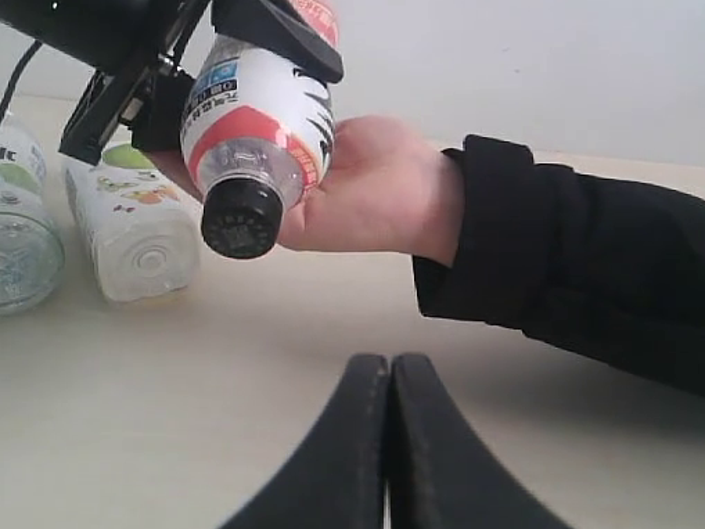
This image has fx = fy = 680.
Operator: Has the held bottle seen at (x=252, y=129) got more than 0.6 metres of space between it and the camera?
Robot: nope
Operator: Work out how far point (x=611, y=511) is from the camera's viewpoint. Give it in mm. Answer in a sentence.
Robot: The camera sees point (x=611, y=511) at a depth of 324 millimetres.
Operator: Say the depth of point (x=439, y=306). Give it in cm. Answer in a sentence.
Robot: Measured from the camera, point (x=439, y=306) is 32.3 centimetres away.
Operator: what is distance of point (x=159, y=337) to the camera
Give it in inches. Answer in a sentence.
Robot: Point (x=159, y=337) is at a depth of 15.9 inches.
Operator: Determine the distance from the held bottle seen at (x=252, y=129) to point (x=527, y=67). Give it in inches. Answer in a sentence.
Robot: Point (x=527, y=67) lies at a distance from the held bottle seen at (x=252, y=129) of about 16.4 inches.
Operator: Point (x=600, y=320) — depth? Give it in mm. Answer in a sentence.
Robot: The range from the camera to point (x=600, y=320) is 310 millimetres.
